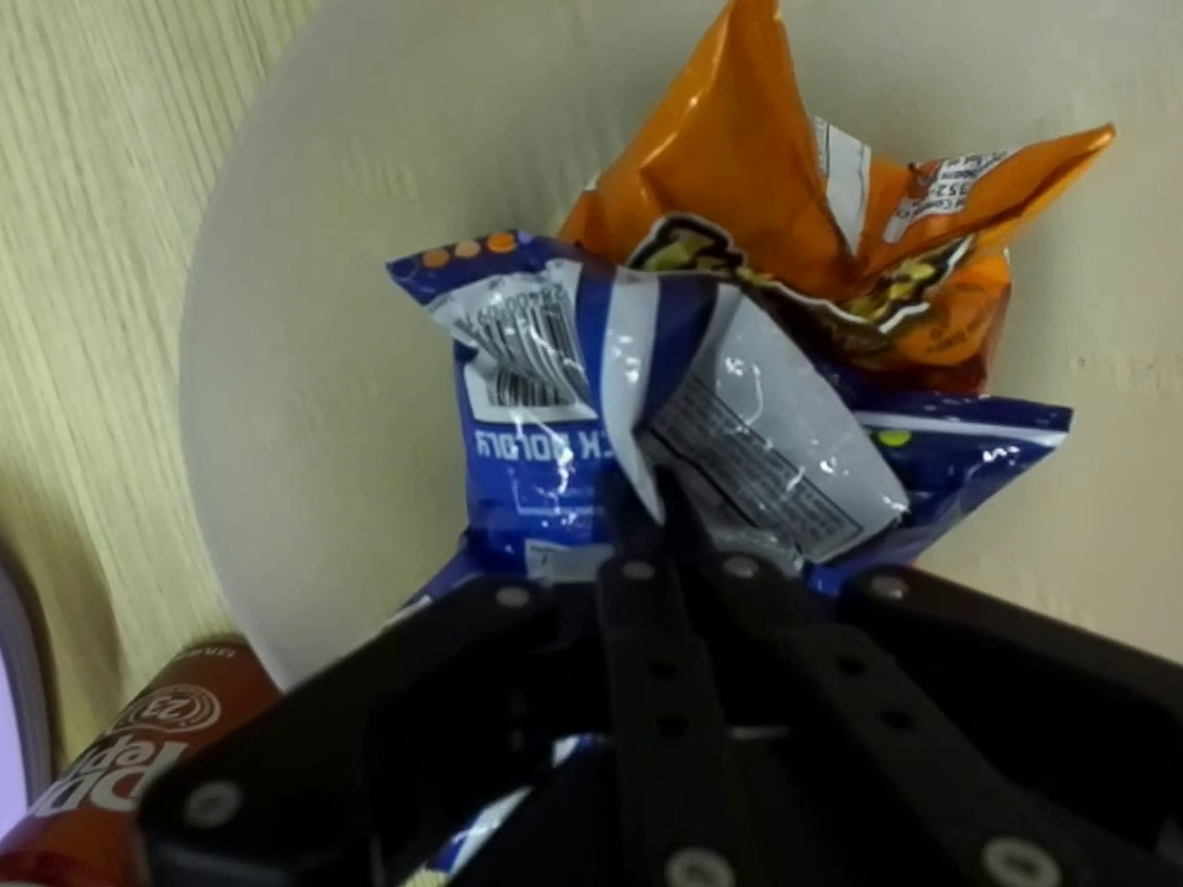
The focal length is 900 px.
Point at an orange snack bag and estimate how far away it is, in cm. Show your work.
Pixel: (727, 162)
Opposite edges: (660, 104), (1009, 260)
Size in the image = √((1009 − 660)² + (260 − 104)²) = 382 px
Actual size ≈ 7.1 cm
Distance = focal length × actual size / size in the image = 900 × 7.1 / 382 = 16.7 cm
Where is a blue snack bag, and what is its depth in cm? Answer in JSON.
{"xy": [530, 457], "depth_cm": 15.5}
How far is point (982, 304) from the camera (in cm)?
16.4
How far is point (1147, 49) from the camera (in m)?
0.20
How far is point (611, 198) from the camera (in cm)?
18.5
